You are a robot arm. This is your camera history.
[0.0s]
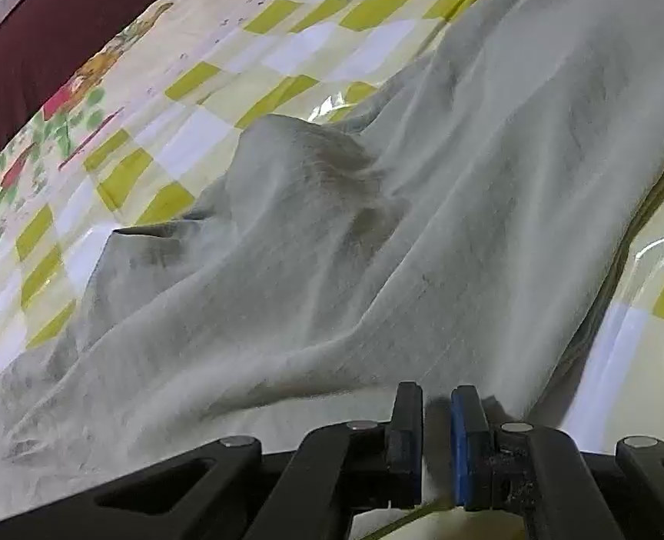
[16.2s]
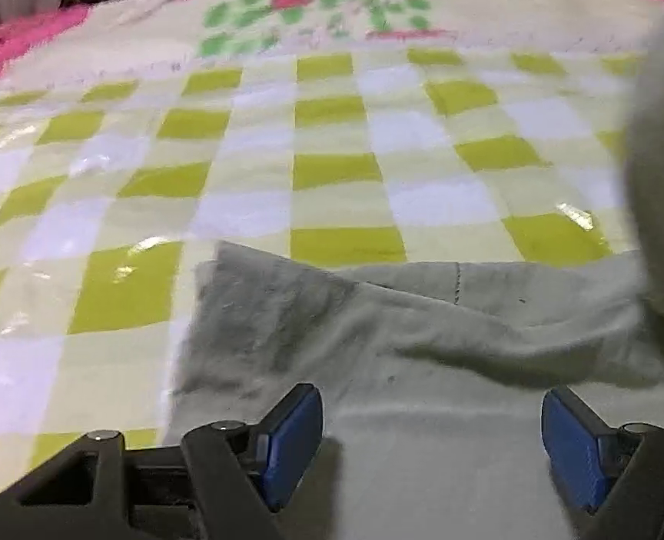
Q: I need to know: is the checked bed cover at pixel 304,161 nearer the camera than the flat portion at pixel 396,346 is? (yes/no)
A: no
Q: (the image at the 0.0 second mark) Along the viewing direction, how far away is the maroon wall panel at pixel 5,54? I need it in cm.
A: 179.1 cm
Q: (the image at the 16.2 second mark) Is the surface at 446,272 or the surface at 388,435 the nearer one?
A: the surface at 388,435
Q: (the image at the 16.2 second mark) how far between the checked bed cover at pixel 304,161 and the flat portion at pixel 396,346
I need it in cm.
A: 21.4 cm
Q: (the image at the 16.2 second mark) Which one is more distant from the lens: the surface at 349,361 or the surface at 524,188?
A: the surface at 524,188
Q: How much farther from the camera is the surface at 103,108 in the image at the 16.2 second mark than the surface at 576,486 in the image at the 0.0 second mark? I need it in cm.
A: 42.7 cm
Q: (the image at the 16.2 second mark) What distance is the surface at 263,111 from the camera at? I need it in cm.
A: 46.4 cm
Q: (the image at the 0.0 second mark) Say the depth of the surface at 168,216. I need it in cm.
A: 35.5 cm
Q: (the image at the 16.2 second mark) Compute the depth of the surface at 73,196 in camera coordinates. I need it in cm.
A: 35.7 cm
